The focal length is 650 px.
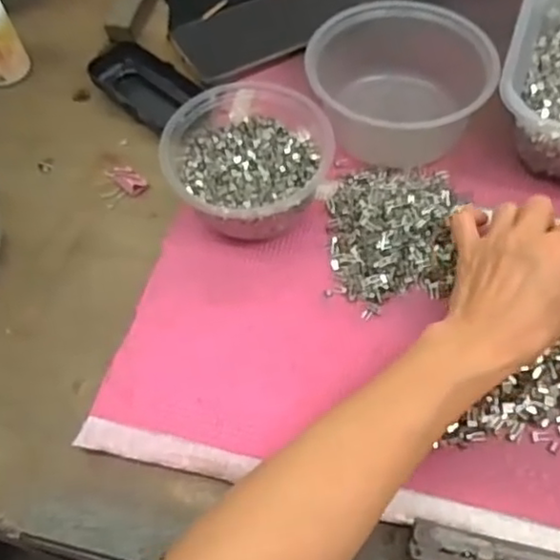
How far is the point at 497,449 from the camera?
0.39 meters

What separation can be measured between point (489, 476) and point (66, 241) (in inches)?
13.63

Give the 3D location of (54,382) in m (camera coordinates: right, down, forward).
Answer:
(-0.148, 0.068, 0.439)

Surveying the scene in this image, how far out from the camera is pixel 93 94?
58.7cm

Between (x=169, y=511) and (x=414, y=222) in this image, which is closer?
(x=169, y=511)

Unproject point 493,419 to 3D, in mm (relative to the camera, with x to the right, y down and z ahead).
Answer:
(134, 87, 395)

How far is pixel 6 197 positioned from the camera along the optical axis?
524 mm

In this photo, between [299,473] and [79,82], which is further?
[79,82]

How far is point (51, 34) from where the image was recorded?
2.007 feet

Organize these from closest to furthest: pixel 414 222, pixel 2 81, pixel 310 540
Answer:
pixel 310 540 → pixel 414 222 → pixel 2 81

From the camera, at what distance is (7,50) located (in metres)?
0.57

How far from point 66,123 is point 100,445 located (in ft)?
0.97

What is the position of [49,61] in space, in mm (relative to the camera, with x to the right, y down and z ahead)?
(-202, -192, 601)

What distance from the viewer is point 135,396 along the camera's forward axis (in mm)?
418

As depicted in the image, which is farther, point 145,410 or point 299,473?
point 145,410

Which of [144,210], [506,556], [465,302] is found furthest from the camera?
[144,210]

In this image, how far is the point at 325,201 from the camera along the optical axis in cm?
49.2

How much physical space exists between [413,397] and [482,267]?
106mm

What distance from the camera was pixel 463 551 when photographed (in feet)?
1.13

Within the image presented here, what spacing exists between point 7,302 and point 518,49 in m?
0.41

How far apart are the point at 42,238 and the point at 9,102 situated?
0.493 ft

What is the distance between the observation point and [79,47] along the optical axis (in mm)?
608

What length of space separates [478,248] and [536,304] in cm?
5.8
